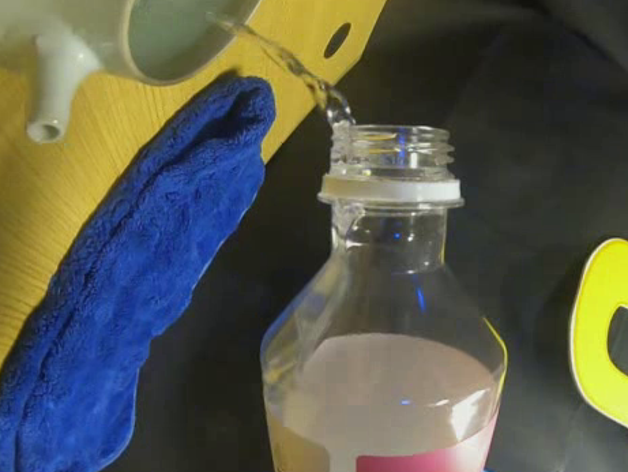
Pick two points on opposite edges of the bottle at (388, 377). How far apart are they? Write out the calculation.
Real size ≈ 5.0 cm
Edges: (263, 377), (503, 377)
Size in the image = 503 - 263 = 240 px
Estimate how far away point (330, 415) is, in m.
0.079
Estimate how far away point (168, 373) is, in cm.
42.8
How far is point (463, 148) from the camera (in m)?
0.552
